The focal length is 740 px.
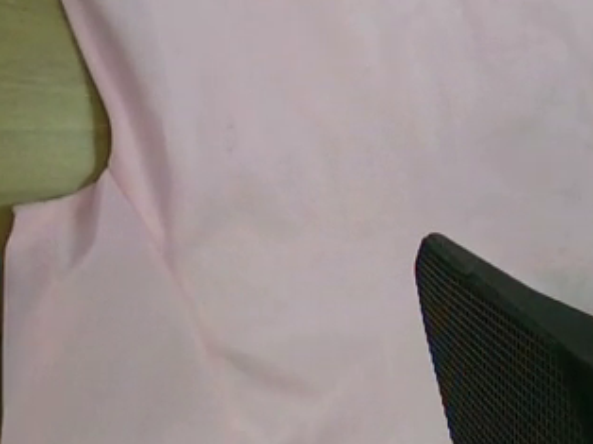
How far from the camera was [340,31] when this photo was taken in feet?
1.185

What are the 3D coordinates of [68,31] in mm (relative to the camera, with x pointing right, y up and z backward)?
(-90, 75, -281)

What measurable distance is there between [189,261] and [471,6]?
222 millimetres

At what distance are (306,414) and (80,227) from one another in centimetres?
14.6

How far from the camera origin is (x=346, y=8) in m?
0.363

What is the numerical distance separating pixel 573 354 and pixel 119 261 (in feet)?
0.768

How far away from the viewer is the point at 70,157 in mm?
285

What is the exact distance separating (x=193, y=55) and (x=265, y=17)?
0.143 feet

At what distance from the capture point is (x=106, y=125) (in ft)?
0.961

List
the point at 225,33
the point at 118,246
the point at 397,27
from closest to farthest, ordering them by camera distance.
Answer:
the point at 118,246 < the point at 225,33 < the point at 397,27

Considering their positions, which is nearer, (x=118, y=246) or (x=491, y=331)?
(x=491, y=331)

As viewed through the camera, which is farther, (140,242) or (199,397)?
(199,397)

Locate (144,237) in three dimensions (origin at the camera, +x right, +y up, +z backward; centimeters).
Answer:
(-6.3, -0.6, -30.5)

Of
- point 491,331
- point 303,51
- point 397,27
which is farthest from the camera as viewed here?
point 397,27

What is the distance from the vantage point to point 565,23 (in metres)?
0.468

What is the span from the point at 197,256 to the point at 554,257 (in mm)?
250

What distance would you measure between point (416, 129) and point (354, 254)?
7.7 cm

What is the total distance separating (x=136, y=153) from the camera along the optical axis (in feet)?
0.981

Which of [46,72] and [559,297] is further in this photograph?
[559,297]

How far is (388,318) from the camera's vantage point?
0.390 metres

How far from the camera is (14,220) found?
27.2cm

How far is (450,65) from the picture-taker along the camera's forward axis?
1.339 ft

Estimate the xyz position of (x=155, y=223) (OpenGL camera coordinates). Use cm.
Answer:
(-5.9, -0.1, -30.7)
